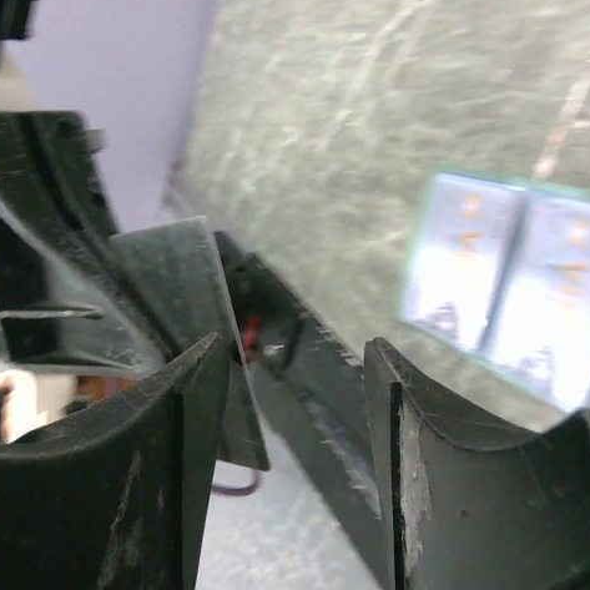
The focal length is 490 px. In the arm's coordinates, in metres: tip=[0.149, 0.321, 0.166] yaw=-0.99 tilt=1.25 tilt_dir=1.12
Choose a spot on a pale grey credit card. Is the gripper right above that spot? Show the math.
Pale grey credit card: pixel (473, 216)
Where the gripper would land: (561, 336)
Error right in the picture ≈ -0.047 m
Error up in the picture ≈ 0.065 m
Picture right, in the arm's axes = (cos(yaw), sin(yaw)) = (cos(-0.99), sin(-0.99)) = (0.549, -0.836)
Picture up, in the arm's axes = (-sin(yaw), cos(yaw)) = (0.836, 0.549)
Move = error right × picture right + error up × picture up = -0.047 × (0.549, -0.836) + 0.065 × (0.836, 0.549) = (0.029, 0.075) m
Goal = tip + move = (0.149, 0.321) + (0.029, 0.075) = (0.178, 0.396) m
Distance to move = √(0.029² + 0.075²) = 0.080 m
Lined up (within 0.02 m)? 0.080 ≥ 0.02, so no
